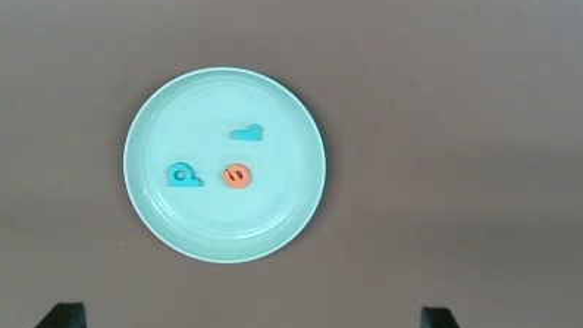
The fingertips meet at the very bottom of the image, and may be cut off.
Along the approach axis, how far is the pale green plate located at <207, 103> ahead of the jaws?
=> 40.6 cm.
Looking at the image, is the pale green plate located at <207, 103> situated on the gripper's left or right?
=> Left.
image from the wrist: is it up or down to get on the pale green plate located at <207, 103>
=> Up.
